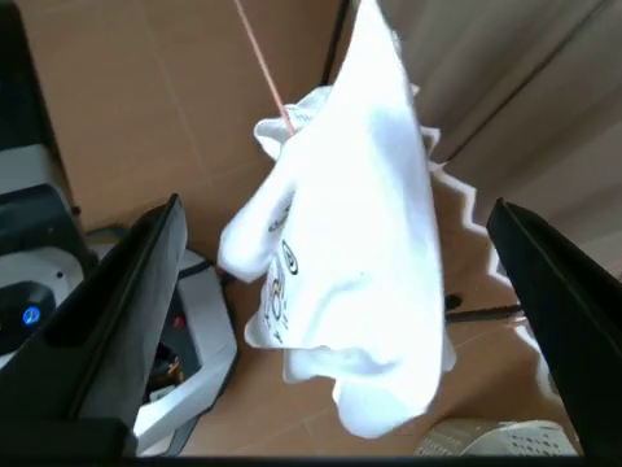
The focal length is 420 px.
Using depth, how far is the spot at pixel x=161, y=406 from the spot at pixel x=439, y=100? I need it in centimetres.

about 118.1 cm

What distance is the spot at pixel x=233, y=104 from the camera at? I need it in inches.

about 54.8 in

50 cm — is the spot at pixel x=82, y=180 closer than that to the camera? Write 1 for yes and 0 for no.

0

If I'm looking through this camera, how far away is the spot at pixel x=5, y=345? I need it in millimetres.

about 432 mm

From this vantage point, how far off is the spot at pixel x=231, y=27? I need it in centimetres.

about 144.7 cm

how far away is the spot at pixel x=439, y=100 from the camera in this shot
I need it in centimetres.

about 132.4 cm

